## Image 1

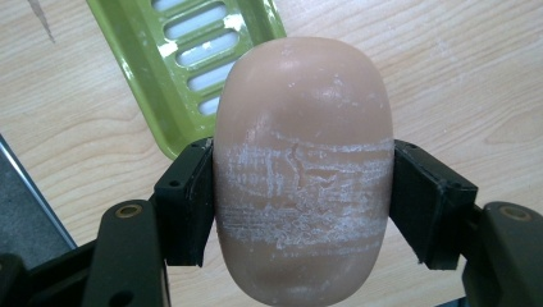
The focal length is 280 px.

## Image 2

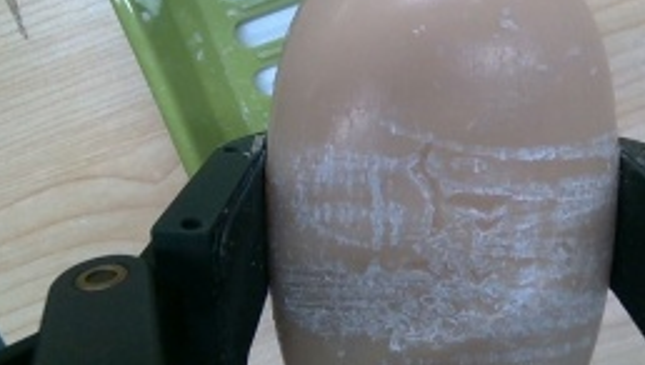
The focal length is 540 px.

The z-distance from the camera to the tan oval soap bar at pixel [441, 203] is 2.7 inches.
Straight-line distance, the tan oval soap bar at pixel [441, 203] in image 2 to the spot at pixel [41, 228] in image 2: 8.0 inches.
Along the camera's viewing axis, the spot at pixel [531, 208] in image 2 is 2.7 inches out.
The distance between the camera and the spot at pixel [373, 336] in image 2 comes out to 2.9 inches.
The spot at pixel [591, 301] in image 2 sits 2.9 inches from the camera.
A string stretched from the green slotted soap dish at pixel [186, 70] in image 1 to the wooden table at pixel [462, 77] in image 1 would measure 7.4 inches.
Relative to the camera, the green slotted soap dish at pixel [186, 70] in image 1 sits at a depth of 7.1 inches.
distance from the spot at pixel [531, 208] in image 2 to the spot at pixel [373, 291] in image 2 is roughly 0.9 inches
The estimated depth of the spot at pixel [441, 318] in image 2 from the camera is 2.9 inches.
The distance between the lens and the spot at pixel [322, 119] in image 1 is 2.7 inches.
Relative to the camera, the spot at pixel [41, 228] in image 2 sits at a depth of 8.9 inches.
